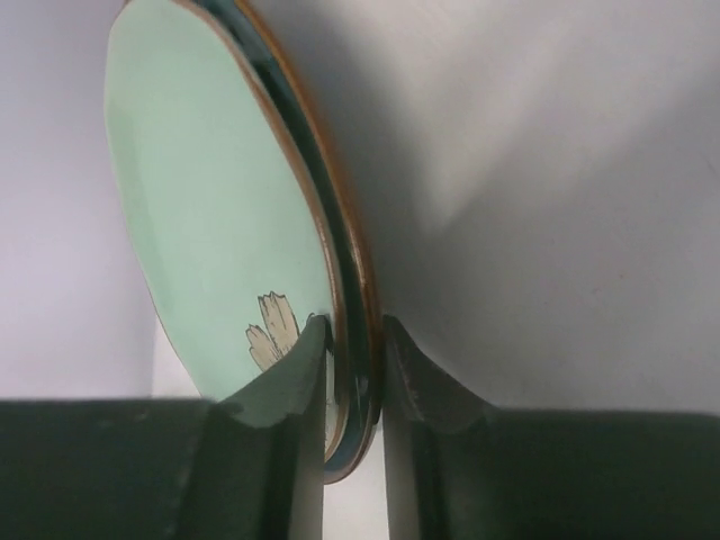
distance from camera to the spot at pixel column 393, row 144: 13.4 cm.
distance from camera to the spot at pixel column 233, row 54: 11.9 cm.
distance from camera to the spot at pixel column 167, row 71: 17.2 cm.
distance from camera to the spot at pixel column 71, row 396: 65.8 cm.
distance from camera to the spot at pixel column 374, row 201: 14.8 cm.
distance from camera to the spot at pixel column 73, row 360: 56.1 cm.
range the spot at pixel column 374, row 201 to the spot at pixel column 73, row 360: 57.4 cm.
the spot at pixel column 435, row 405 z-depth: 7.6 cm.
